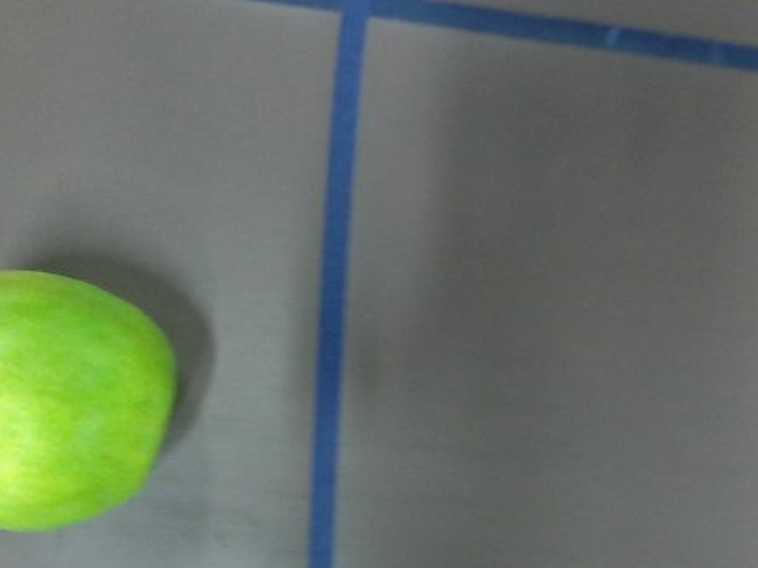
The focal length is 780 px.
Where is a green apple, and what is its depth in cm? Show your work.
Pixel: (48, 393)
Edge pixels: (18, 530), (74, 279)
Size in pixels = √((74 - 18)² + (530 - 279)²) = 257 px
Actual size ≈ 8.0 cm
Depth = focal length × actual size / size in pixels = 780 × 8.0 / 257 = 24.3 cm
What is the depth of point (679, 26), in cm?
30.3
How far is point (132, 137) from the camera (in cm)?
28.9
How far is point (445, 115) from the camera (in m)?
0.300
